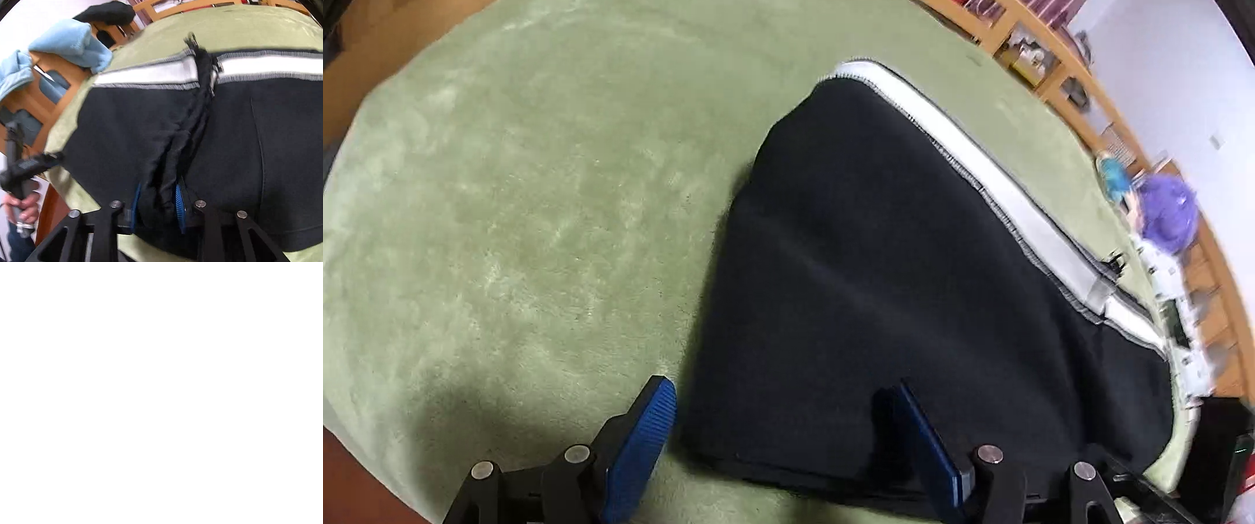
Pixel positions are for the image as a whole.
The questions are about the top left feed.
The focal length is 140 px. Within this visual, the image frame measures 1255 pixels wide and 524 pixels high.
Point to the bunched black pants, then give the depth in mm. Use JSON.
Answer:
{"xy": [234, 133], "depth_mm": 127}

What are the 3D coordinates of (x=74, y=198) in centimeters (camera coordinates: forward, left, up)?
(18.3, 15.0, -11.3)

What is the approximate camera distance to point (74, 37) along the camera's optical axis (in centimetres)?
44.6

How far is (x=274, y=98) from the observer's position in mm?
116

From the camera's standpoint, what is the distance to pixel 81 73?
64.5 cm

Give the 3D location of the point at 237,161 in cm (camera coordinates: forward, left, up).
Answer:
(11.1, -7.0, -2.6)

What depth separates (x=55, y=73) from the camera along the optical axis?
0.528m

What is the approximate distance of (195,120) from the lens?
14.1cm

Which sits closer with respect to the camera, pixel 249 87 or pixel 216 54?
pixel 249 87

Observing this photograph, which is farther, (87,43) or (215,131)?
(87,43)

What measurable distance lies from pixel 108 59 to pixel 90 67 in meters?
0.105

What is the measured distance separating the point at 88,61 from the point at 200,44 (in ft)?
1.933

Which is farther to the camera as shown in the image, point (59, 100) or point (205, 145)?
point (59, 100)

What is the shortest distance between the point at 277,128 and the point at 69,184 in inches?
12.92

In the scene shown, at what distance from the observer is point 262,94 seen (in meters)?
0.127

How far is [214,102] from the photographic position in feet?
0.508

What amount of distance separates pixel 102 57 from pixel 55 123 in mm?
413

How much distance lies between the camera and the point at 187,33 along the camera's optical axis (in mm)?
404
